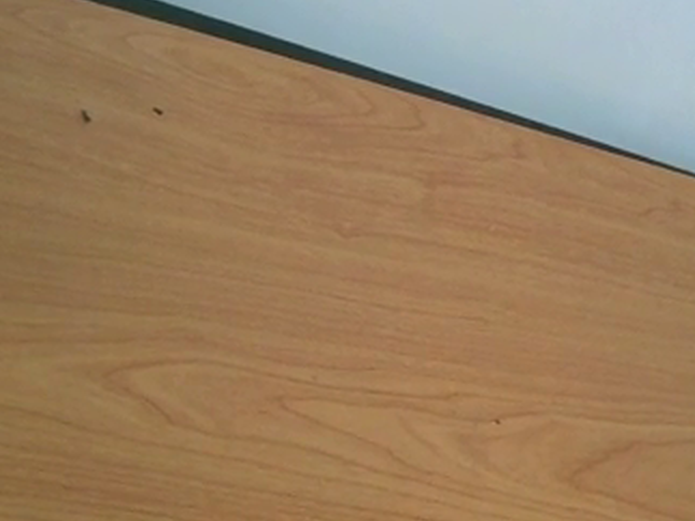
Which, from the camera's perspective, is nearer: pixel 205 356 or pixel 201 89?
pixel 205 356

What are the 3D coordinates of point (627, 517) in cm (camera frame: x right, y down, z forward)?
(12.5, 11.5, 36.8)

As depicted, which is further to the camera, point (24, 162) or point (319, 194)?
point (319, 194)

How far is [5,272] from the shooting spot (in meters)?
0.34

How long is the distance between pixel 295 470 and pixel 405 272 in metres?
0.12

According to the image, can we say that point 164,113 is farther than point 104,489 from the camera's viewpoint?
Yes

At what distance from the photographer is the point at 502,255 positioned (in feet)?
1.41

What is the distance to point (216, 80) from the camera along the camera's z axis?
43.0cm

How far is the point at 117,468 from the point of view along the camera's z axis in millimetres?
311

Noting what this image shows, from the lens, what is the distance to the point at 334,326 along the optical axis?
37.5 centimetres

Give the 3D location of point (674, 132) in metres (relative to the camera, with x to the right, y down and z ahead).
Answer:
(0.200, -0.078, 0.513)

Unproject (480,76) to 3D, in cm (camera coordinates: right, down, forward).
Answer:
(7.7, -10.6, 49.2)

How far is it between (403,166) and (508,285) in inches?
3.23

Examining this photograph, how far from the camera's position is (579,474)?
0.37 metres

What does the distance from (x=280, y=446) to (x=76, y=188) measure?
0.472ft

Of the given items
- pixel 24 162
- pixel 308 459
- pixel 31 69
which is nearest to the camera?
pixel 308 459

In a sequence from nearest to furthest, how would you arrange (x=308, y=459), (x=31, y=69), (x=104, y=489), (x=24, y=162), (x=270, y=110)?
(x=104, y=489)
(x=308, y=459)
(x=24, y=162)
(x=31, y=69)
(x=270, y=110)

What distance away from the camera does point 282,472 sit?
0.33m

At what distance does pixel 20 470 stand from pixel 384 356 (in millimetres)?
156

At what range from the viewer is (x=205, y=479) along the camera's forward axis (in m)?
0.32

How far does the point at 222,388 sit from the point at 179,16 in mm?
227

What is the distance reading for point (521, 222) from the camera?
0.45 metres

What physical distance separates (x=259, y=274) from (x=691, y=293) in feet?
0.80
